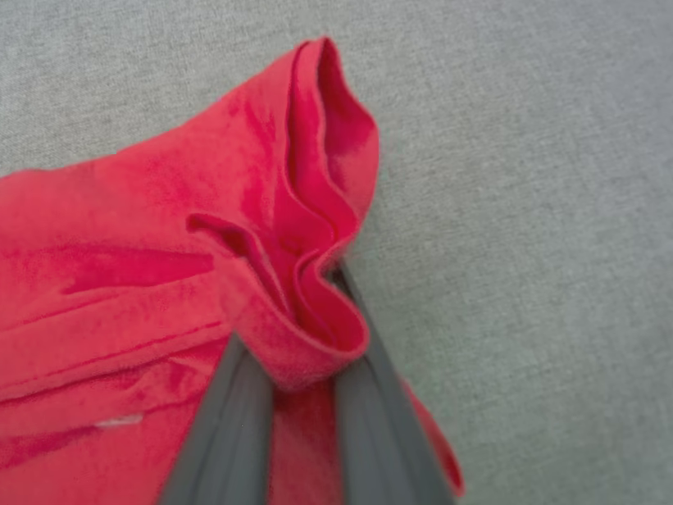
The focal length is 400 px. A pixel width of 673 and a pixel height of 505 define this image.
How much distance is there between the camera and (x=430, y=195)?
0.151m

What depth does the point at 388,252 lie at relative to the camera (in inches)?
5.72

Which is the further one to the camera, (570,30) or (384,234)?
(570,30)

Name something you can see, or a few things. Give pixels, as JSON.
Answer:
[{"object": "garment", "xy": [20, 312]}]

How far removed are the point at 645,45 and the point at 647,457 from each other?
6.53 inches

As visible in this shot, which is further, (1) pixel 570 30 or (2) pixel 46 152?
(1) pixel 570 30

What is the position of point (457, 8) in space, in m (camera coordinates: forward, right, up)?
(0.175, 0.053, 0.107)

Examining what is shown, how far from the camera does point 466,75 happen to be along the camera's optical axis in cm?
16.6

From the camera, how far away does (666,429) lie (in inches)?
5.58

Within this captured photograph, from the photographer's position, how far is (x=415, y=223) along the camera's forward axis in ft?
0.486

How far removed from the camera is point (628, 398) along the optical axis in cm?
14.3

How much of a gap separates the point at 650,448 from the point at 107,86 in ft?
0.785

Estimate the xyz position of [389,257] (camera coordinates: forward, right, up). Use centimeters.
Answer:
(14.5, 1.9, -0.1)

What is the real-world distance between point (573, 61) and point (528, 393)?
0.447ft

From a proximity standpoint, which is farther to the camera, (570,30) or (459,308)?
(570,30)

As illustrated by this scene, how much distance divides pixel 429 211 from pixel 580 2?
12.9 cm

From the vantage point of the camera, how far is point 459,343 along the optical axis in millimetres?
141

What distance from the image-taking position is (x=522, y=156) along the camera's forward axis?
0.520ft
